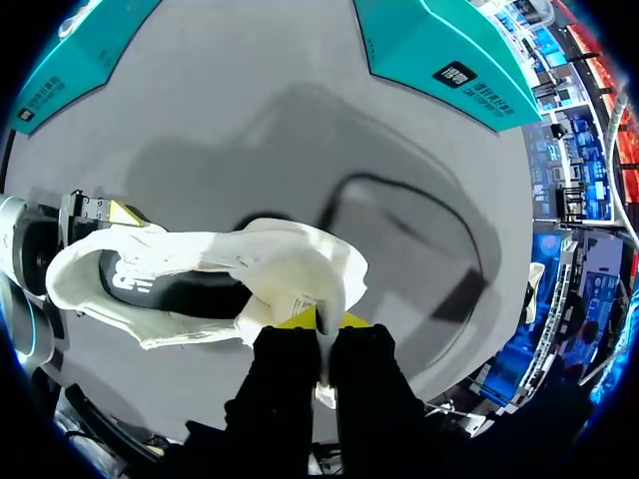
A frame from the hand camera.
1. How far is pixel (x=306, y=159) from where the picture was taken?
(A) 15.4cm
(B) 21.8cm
B
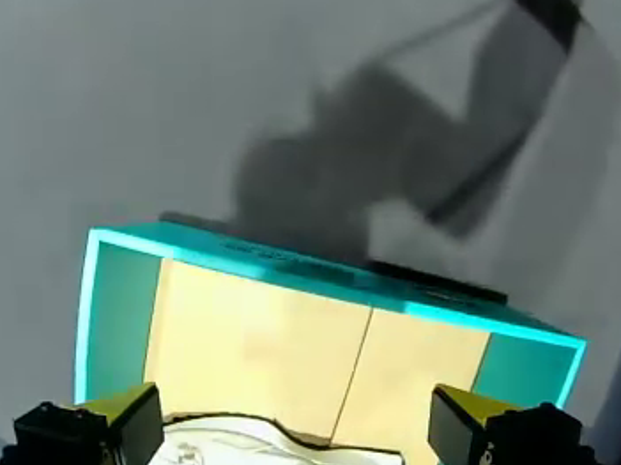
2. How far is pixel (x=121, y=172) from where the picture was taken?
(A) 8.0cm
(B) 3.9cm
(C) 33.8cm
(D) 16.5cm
C
